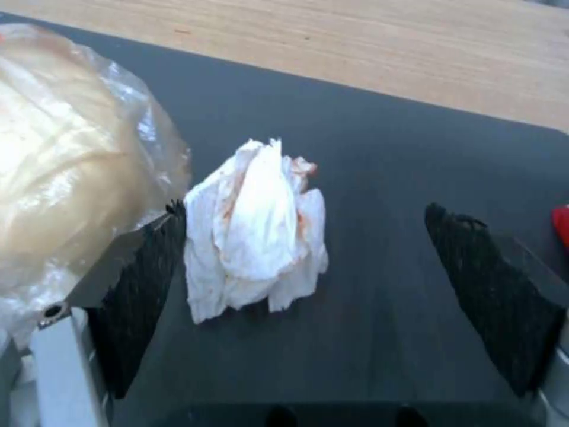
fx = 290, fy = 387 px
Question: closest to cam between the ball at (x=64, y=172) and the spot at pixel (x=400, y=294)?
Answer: ball at (x=64, y=172)

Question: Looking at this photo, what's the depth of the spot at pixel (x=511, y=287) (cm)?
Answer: 8.1

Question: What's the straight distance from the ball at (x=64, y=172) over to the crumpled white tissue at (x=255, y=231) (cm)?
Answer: 6.1

